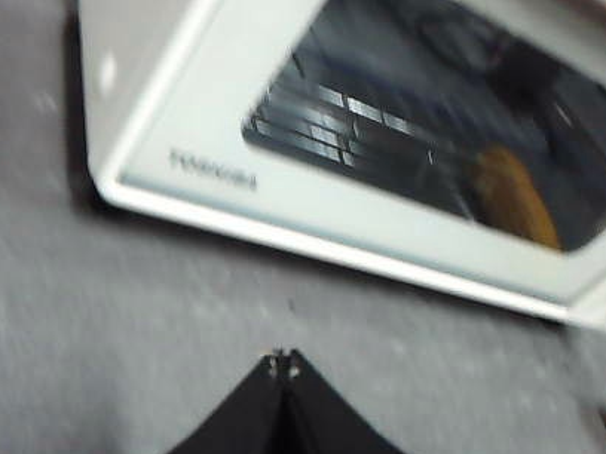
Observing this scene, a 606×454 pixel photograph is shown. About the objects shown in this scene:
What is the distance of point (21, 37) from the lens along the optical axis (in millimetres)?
361

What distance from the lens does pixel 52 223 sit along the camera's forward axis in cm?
27.6

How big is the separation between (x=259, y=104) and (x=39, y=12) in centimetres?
20.8

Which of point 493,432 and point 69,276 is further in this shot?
point 493,432

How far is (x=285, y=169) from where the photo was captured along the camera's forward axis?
0.282m

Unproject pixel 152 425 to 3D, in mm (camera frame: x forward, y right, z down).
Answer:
(233, -53, 69)

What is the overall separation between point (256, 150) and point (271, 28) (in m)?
0.054

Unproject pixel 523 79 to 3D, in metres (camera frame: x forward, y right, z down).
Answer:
(0.278, 0.089, -0.060)

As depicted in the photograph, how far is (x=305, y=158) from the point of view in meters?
0.281

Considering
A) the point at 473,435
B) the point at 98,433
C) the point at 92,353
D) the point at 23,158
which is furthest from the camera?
the point at 473,435

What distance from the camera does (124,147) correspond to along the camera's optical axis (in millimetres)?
252

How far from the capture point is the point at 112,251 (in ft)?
0.930

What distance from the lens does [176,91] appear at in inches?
9.49

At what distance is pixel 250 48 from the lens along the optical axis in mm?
236

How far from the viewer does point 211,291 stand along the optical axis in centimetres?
30.1

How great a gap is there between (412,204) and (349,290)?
0.069 meters

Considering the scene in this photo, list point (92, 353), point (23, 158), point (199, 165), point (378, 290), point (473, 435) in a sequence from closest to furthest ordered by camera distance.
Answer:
point (92, 353) < point (199, 165) < point (23, 158) < point (473, 435) < point (378, 290)

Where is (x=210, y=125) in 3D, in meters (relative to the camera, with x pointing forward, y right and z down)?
(0.256, -0.035, -0.039)

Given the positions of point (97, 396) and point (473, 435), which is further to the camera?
point (473, 435)

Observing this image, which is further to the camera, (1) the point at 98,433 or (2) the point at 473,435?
(2) the point at 473,435

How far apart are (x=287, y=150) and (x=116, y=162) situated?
0.068 m

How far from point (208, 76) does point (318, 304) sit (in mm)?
142

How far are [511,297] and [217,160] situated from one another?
21.2 cm
